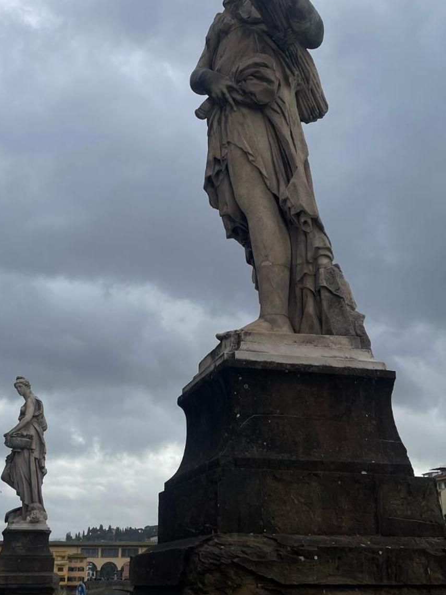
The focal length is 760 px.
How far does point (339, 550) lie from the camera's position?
3.29m

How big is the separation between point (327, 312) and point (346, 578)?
1432 mm

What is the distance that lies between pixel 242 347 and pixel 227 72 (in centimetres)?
204

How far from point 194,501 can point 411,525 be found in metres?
1.00

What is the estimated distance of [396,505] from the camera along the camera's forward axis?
12.0 ft

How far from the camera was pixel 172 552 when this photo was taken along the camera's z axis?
3.47 meters

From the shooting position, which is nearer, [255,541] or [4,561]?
[255,541]

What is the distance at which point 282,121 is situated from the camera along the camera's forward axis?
4.70 m

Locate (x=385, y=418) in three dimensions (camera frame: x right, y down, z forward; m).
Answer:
(0.81, 0.59, 3.90)

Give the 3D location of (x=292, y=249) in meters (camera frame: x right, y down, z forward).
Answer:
(0.40, -0.29, 4.46)

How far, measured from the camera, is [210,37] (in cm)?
521

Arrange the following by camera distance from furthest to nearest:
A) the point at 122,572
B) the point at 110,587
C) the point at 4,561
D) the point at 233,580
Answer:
the point at 122,572, the point at 110,587, the point at 4,561, the point at 233,580

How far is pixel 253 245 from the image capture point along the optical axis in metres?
4.47

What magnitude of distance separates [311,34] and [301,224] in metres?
1.32

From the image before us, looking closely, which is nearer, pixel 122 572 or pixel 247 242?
pixel 247 242

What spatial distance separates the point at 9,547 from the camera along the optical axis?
13.1 meters

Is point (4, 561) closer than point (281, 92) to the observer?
No

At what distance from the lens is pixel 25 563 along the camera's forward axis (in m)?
12.9

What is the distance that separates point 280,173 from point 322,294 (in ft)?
2.74

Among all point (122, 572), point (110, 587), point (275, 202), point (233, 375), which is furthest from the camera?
point (122, 572)

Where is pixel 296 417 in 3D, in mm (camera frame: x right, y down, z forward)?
(348, 569, 3730)

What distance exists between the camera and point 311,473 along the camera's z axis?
357 centimetres

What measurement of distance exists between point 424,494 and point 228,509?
975mm
